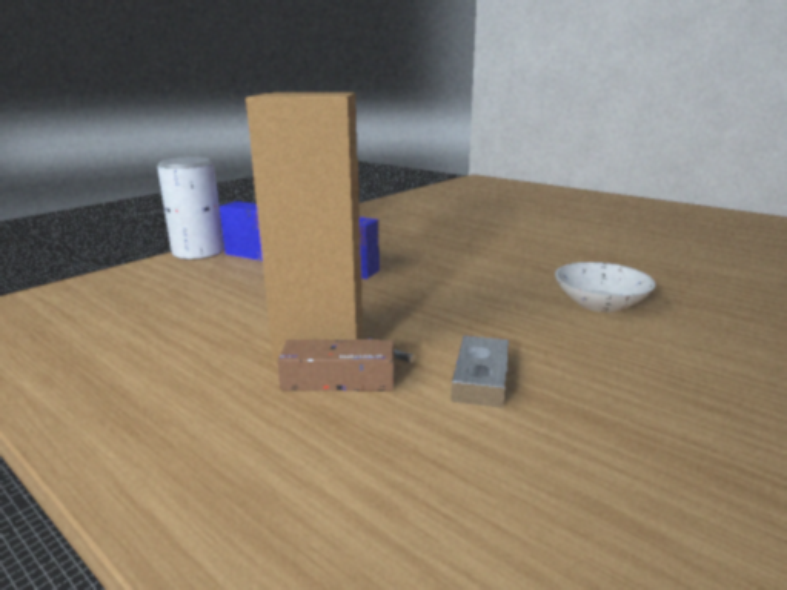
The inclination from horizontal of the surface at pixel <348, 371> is 90 deg.
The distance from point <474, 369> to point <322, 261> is 14.4 centimetres.
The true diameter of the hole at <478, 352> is 1.9 centimetres.
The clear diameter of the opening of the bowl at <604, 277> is 9.1 centimetres.
